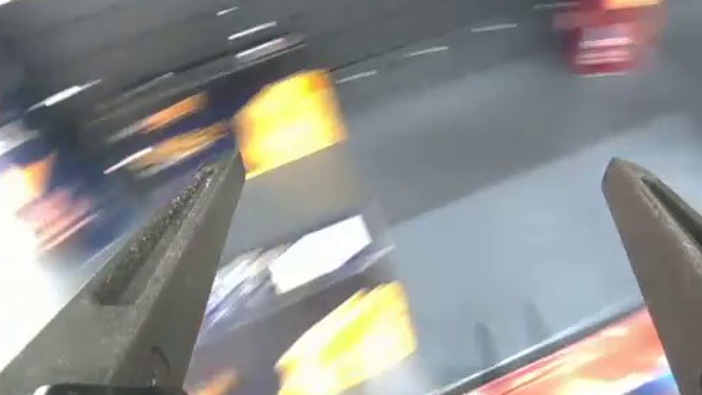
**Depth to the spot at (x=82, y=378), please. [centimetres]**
6.4 cm

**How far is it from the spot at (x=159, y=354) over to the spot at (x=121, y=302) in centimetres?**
1.1 cm

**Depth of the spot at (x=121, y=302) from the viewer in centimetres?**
7.9 cm

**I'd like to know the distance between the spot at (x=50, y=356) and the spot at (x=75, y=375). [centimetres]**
0.6 cm

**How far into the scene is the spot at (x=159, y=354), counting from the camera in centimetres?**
7.9 cm

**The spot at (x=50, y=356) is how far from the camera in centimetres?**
6.8 cm

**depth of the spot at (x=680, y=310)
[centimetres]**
8.2 cm

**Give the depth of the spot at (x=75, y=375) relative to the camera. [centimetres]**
6.5 cm

